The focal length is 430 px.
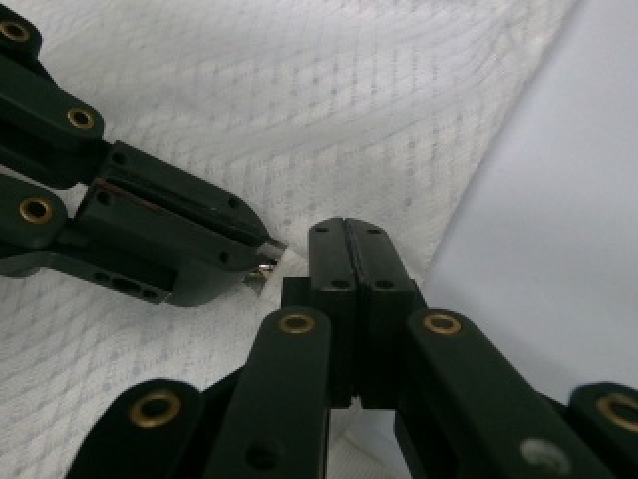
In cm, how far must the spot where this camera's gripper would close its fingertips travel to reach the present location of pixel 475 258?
4.7

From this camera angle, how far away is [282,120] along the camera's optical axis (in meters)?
0.146

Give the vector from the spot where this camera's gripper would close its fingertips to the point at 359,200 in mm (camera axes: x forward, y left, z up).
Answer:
(23, -7, 21)

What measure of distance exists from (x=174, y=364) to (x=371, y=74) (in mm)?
112

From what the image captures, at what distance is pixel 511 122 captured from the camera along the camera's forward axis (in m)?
0.148

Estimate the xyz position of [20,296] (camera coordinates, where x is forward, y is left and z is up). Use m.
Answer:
(0.132, 0.094, -0.018)

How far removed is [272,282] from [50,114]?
0.066m

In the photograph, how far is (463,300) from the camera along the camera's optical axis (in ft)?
0.420

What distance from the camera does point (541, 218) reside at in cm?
13.6

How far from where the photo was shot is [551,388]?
0.390 feet

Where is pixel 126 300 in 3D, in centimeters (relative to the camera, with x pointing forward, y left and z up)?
(12.8, 5.8, -1.8)

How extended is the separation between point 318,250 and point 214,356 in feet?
0.136

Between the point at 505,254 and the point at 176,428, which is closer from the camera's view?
the point at 176,428

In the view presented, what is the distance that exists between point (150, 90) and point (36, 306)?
84mm

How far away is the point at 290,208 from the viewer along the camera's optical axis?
13.5cm

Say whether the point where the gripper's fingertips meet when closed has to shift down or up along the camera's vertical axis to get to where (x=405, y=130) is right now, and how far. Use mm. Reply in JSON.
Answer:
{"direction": "up", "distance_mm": 43}

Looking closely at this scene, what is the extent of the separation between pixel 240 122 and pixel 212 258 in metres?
0.060

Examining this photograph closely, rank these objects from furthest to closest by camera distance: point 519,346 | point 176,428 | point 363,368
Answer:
point 519,346
point 363,368
point 176,428

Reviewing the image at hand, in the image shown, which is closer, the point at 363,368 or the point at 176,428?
the point at 176,428

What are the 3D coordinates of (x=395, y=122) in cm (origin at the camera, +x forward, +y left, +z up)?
(14.1, -2.5, 3.8)

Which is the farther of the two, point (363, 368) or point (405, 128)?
point (405, 128)

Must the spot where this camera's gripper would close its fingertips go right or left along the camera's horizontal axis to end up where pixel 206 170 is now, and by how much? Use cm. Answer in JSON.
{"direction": "left", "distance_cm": 4.3}

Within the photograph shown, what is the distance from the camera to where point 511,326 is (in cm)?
12.5

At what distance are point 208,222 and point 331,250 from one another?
1.59 inches

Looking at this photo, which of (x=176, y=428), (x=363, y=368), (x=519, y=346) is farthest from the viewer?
(x=519, y=346)

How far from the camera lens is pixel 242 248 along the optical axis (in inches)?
4.54

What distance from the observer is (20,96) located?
9.3 cm
